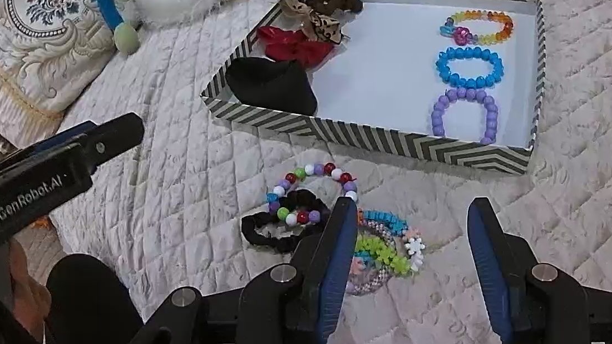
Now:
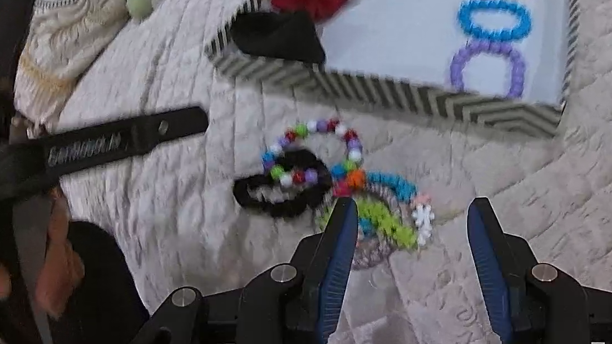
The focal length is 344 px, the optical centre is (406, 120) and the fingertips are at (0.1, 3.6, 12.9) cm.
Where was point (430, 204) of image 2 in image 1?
[420, 236]
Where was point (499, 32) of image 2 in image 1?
[474, 79]
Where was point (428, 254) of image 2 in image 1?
[421, 279]
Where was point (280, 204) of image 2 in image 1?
[285, 239]
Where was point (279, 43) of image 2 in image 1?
[274, 92]
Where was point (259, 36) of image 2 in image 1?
[254, 85]
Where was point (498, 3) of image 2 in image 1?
[472, 51]
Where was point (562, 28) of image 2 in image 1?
[532, 73]
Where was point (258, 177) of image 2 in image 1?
[263, 215]
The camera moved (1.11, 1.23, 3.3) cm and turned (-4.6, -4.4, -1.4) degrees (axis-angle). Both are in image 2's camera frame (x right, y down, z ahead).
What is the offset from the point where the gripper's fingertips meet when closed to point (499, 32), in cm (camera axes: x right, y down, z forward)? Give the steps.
Same point in image 1: (474, 79)
Lens distortion: too large to triangulate
Depth: about 27.0 cm
Right of the camera: about 7.7 cm
Down from the camera: about -7.3 cm
Offset = (right, down, depth) - fingertips = (7.7, -7.3, 27.0) - (0.1, 3.6, 12.9) = (7.6, -10.9, 14.1) cm
Between the fingers? no
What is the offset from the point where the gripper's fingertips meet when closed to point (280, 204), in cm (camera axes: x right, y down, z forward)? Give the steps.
Same point in image 1: (285, 239)
Lens distortion: too large to triangulate
Depth: about 20.8 cm
Right of the camera: about -8.2 cm
Down from the camera: about 5.4 cm
Offset = (right, down, depth) - fingertips = (-8.2, 5.4, 20.8) - (0.1, 3.6, 12.9) = (-8.3, 1.8, 7.9) cm
Between the fingers? no
